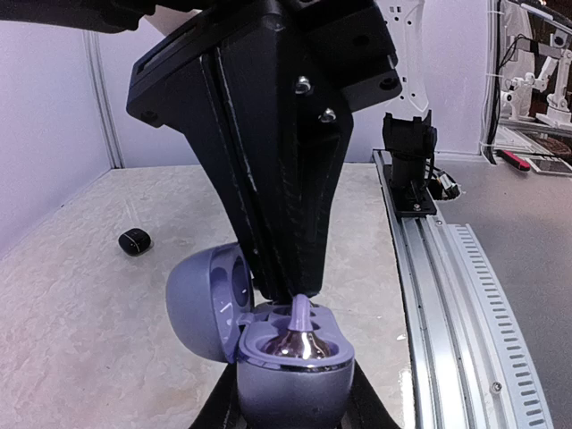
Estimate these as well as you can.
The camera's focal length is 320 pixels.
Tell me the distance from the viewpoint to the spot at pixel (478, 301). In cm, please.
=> 30.6 cm
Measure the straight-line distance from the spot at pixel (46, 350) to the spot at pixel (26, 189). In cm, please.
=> 45.4 cm
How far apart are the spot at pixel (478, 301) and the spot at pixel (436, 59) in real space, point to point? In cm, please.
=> 55.4 cm
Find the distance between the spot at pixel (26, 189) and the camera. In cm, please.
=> 53.9 cm
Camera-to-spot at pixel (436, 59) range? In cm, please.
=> 60.2 cm
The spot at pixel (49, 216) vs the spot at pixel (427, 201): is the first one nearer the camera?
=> No
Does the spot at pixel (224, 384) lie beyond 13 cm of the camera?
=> No
